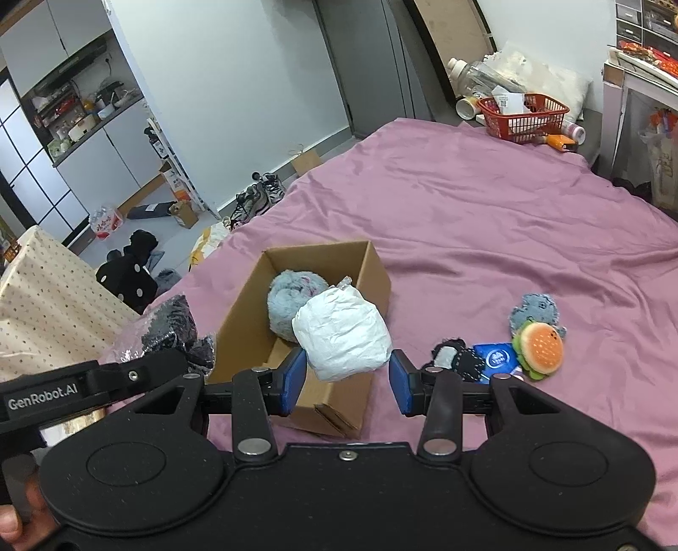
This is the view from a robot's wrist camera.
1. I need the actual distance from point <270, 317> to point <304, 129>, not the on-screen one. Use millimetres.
1509 mm
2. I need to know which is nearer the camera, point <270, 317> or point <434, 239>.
Point <270, 317>
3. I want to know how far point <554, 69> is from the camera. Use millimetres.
665 mm
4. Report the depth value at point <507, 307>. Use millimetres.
348 mm
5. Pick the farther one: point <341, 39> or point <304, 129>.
Point <304, 129>
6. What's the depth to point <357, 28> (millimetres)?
1162 mm
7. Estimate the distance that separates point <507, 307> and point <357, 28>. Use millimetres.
1488 mm
